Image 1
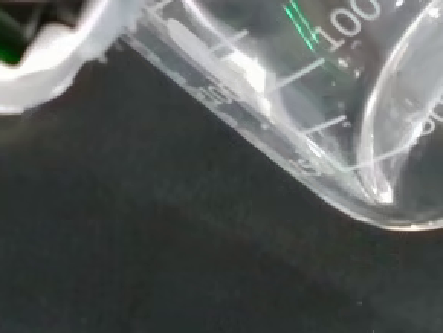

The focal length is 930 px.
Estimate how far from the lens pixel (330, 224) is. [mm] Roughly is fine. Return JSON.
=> {"result_mm": 254}
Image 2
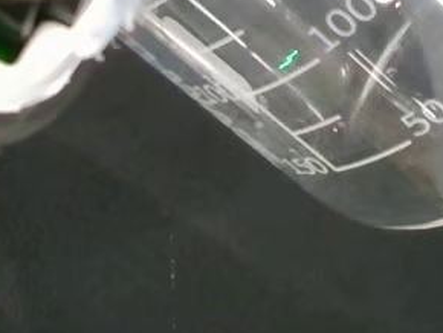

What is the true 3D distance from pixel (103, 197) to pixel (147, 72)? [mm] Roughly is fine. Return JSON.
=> {"result_mm": 41}
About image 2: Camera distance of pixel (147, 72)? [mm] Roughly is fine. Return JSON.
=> {"result_mm": 285}
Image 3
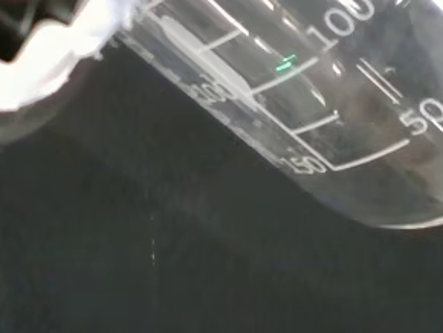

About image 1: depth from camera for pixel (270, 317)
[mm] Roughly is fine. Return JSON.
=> {"result_mm": 244}
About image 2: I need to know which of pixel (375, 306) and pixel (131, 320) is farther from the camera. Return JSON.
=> {"result": "pixel (375, 306)"}
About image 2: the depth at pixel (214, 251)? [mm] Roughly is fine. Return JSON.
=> {"result_mm": 299}
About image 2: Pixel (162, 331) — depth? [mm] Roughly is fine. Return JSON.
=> {"result_mm": 289}
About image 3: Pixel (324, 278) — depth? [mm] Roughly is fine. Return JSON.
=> {"result_mm": 335}
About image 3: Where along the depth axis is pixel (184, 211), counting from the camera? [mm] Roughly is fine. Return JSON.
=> {"result_mm": 302}
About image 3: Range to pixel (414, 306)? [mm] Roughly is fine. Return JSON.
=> {"result_mm": 359}
